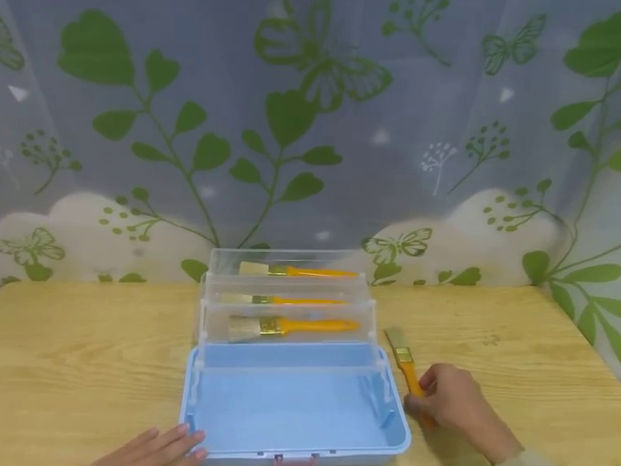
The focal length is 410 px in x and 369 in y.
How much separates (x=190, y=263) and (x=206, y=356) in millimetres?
208

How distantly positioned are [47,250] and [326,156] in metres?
0.485

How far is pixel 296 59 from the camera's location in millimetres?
461

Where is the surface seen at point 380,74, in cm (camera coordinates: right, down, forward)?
(8.1, -20.7, 48.3)

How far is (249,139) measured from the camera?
533mm

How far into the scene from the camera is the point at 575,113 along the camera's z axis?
1.920 feet

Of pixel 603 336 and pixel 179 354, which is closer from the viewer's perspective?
pixel 179 354

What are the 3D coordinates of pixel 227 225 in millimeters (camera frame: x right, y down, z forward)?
(-129, -13, 622)

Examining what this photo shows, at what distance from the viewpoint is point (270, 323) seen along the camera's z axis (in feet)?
1.860

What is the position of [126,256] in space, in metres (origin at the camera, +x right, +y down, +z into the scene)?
(-0.309, 0.044, 0.661)

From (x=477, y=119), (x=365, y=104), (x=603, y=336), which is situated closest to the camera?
(x=365, y=104)

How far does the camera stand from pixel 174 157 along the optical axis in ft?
1.726

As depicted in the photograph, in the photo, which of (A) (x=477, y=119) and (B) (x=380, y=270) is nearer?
(A) (x=477, y=119)

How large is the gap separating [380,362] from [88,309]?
0.469 metres

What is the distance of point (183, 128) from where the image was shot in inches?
19.84

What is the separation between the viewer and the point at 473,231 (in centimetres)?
70.6

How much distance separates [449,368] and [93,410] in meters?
0.468

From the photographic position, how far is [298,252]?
67.7cm

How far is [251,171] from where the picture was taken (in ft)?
1.854

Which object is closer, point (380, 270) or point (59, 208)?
point (59, 208)

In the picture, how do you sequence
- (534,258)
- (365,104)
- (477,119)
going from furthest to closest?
(534,258) → (477,119) → (365,104)

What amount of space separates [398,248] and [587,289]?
310 millimetres

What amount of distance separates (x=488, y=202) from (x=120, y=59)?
1.861 ft
